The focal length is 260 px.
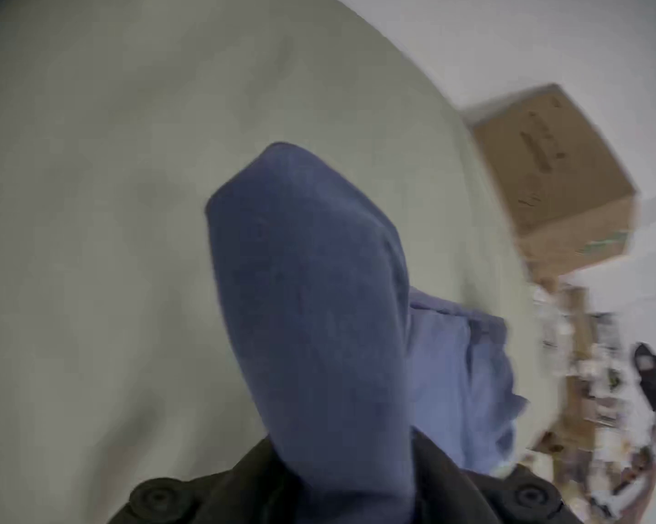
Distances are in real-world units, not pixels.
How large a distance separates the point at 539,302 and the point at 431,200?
73.6cm

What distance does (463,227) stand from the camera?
0.41 m

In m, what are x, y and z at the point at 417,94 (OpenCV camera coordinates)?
(0.236, -0.468, 0.601)

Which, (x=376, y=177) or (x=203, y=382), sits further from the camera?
(x=376, y=177)

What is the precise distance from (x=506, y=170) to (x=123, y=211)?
1.09 m

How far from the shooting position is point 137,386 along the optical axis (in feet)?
0.28

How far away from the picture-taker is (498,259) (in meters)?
0.53

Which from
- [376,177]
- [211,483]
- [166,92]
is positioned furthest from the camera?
[376,177]

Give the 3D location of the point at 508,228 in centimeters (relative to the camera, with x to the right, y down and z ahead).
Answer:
(61.7, -12.8, 75.2)

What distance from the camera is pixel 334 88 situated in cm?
28.0

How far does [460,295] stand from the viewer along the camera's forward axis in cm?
30.5

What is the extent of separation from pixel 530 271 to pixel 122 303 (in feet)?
4.20

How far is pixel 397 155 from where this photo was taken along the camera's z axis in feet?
1.04

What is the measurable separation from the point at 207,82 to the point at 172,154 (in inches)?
3.15

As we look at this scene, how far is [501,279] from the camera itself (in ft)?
1.62

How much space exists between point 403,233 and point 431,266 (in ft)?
0.17

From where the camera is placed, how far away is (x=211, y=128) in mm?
148

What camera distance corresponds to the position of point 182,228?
0.395ft

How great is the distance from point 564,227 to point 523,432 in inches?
26.17

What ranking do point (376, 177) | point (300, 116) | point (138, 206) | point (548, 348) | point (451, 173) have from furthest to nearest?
point (548, 348)
point (451, 173)
point (376, 177)
point (300, 116)
point (138, 206)

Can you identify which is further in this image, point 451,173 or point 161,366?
point 451,173

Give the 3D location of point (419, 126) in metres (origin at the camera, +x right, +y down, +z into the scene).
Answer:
(0.176, -0.275, 0.458)

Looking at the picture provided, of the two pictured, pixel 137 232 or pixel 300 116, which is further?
pixel 300 116
